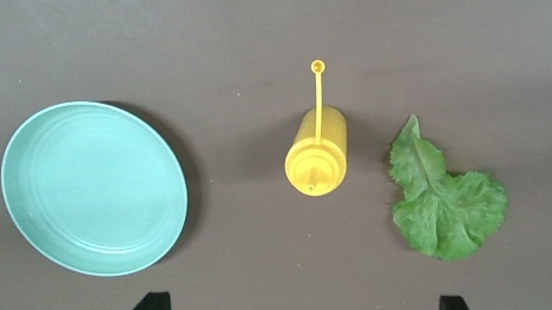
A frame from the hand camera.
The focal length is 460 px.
1. To drag the mint-green plate near x=93, y=185 toward the centre of the photo, which way should it be pulled, right or left?
right
2. Which direction should a lid resting on the green lettuce leaf be shifted in the image to cover the yellow squeeze bottle near x=316, y=158 instead, left or right?
left
3. If a tracker's offset is estimated x minus true x (rightward positive), and it put the estimate on the yellow squeeze bottle near x=316, y=158 when the truth was the green lettuce leaf, is the offset positive or negative?
negative
4. In a depth visualization where nearer surfaces are drawn brighter, which would appear darker, the yellow squeeze bottle near x=316, y=158 or the green lettuce leaf?
the green lettuce leaf
